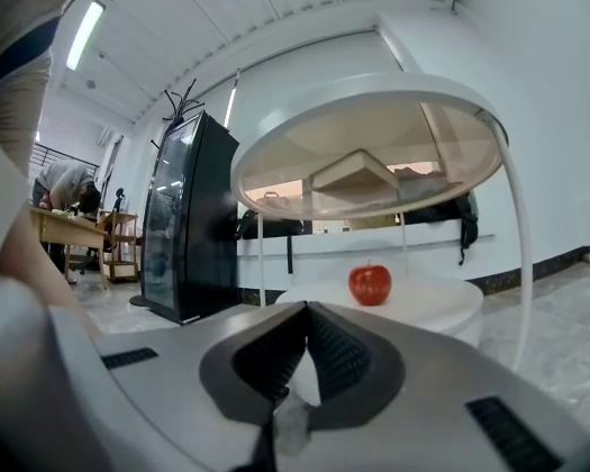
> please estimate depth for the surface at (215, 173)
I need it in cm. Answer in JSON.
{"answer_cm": 88.1}
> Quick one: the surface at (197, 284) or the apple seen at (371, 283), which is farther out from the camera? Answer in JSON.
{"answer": "surface at (197, 284)"}
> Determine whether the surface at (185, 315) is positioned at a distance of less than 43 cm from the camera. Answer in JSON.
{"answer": false}
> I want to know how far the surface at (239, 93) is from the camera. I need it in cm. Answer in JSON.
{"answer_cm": 152.6}
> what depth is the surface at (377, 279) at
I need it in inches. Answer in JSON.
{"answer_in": 10.5}
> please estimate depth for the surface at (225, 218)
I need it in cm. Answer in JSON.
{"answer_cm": 97.0}
